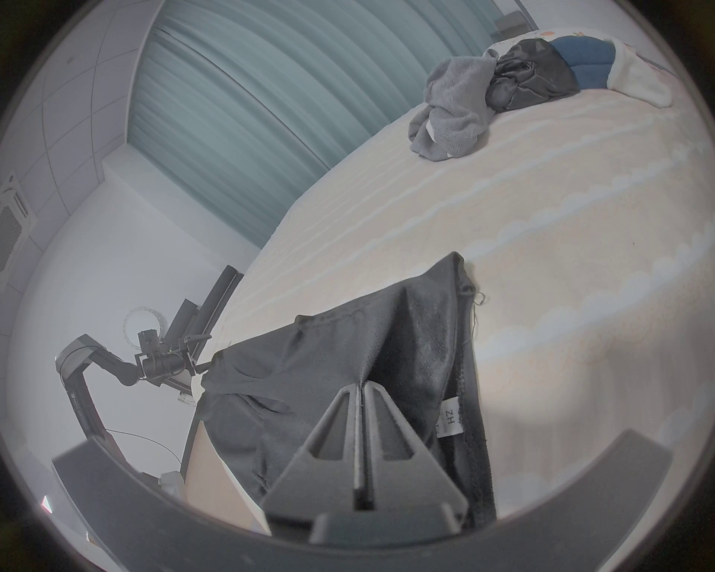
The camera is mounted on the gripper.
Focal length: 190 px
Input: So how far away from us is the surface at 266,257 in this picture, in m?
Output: About 0.84 metres.
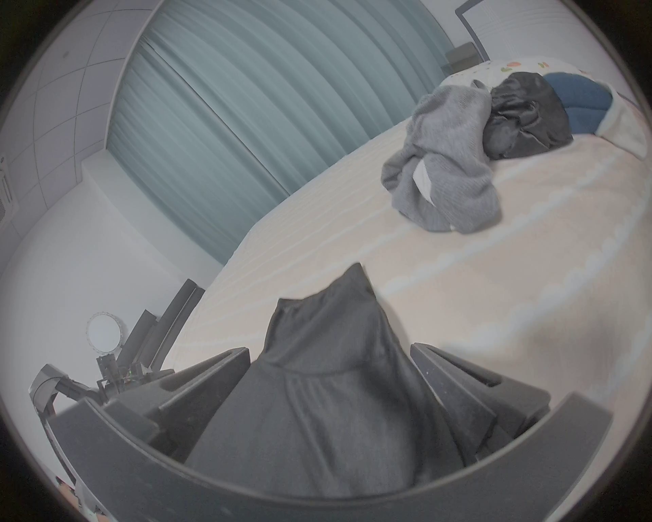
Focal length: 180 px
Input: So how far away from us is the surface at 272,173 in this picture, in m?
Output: About 1.36 metres.
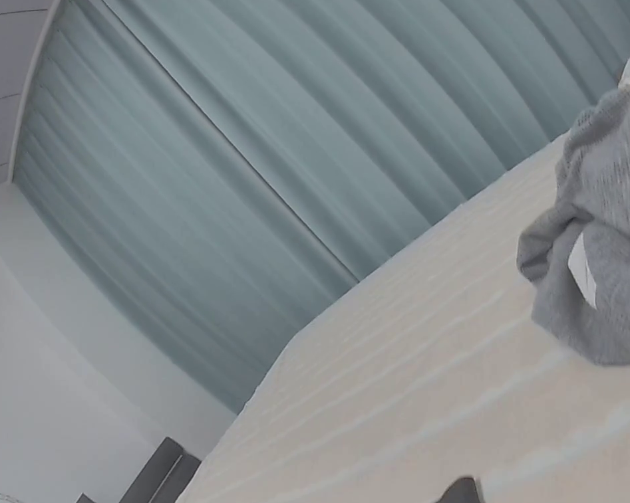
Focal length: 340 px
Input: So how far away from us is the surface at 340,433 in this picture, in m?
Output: About 0.38 metres.
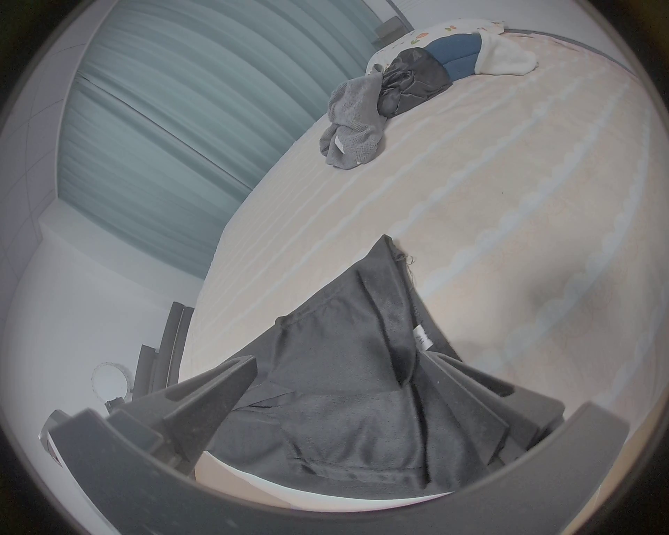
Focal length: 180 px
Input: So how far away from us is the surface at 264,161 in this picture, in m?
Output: About 1.30 metres.
